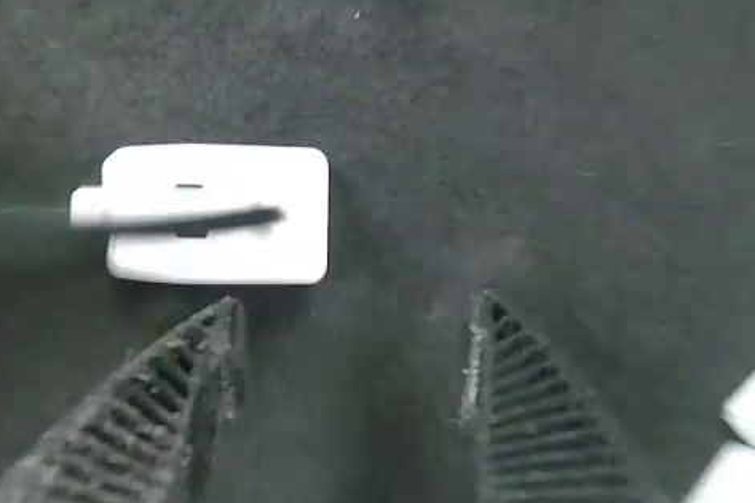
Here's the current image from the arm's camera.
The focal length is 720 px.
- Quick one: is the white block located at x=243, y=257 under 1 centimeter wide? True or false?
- False
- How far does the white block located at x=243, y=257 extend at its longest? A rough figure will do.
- 6 centimeters
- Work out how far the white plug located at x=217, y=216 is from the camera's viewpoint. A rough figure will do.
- 16 centimeters
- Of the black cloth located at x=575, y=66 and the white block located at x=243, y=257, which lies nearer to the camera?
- The white block
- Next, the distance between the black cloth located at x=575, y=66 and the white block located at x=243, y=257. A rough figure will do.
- 10 centimeters
